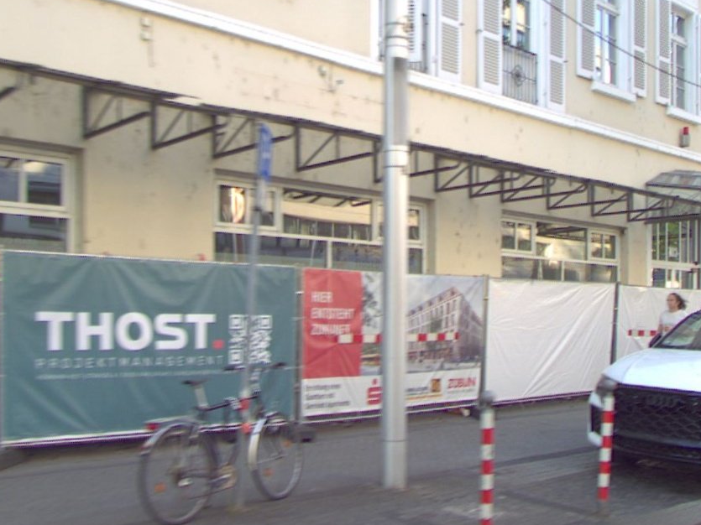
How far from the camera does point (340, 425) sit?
1067 cm

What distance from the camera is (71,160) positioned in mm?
9047

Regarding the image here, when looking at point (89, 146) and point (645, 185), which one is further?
point (645, 185)

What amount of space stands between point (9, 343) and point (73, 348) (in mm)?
619

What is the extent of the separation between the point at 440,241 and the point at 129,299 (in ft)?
18.4

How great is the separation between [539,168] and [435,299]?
317 cm

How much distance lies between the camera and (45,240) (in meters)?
8.76

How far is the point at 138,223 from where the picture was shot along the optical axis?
9345mm

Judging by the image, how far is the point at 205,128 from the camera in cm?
863

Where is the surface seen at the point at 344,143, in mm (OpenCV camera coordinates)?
(-95, -1550, 11491)

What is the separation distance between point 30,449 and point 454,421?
5.54m

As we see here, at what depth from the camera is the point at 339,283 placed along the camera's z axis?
407 inches

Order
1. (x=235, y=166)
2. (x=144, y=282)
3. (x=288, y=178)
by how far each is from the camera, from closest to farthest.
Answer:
(x=144, y=282)
(x=235, y=166)
(x=288, y=178)

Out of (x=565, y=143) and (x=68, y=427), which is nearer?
(x=68, y=427)

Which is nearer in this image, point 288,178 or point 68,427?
point 68,427

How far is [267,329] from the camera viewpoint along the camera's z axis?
959 cm

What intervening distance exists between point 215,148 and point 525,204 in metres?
6.17

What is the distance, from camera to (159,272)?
879 centimetres

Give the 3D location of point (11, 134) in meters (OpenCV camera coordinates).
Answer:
(-3.44, -1.24, 8.39)

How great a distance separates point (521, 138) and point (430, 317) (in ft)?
14.2

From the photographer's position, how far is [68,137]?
29.0ft

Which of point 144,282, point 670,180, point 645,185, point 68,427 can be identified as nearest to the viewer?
point 68,427

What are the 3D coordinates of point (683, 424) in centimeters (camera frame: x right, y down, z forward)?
(302, 143, 764)
